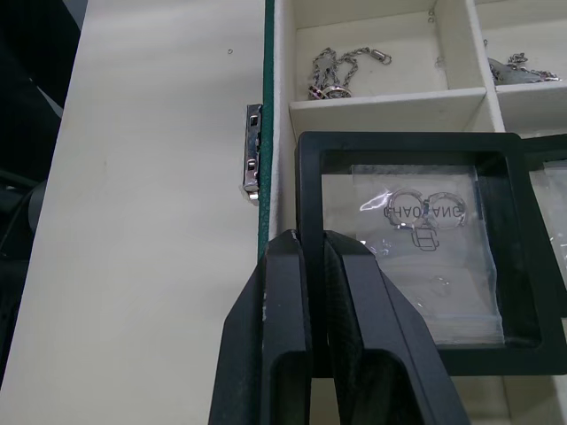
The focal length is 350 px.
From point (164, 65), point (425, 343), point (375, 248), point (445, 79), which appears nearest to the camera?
point (425, 343)

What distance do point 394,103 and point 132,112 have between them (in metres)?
0.148

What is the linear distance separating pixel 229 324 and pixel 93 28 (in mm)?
248

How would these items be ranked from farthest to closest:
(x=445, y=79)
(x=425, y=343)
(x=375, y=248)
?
1. (x=445, y=79)
2. (x=375, y=248)
3. (x=425, y=343)

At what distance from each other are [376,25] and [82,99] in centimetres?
17.7

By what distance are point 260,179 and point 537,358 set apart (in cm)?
9.2

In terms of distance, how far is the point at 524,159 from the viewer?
10.3cm

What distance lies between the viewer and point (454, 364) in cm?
8.8

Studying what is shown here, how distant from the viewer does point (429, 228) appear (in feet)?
0.357

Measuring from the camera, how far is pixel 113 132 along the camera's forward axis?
7.80 inches

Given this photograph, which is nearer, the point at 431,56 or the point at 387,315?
the point at 387,315

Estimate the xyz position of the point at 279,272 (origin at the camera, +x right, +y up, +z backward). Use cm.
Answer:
(-0.1, -1.3, -7.2)

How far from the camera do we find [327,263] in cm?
9.3

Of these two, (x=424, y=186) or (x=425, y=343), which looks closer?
(x=425, y=343)

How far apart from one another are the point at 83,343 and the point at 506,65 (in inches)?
9.39

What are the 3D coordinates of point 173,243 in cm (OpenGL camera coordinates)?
(-5.3, -1.5, -16.8)

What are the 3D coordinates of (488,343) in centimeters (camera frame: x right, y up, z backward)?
(5.9, -3.8, -9.8)

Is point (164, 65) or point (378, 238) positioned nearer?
point (378, 238)

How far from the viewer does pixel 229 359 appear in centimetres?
6.1

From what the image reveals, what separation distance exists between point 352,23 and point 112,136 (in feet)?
0.485

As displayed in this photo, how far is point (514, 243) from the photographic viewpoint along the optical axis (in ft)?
0.324

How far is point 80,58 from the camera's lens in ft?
0.732

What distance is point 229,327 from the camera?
6.7cm
